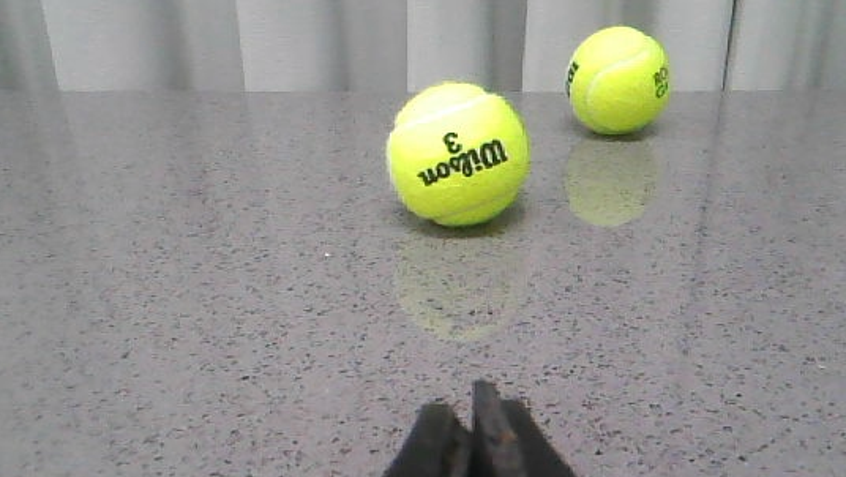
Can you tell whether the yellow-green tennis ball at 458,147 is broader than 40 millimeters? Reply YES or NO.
YES
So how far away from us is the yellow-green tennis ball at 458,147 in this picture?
Depth: 363 millimeters.
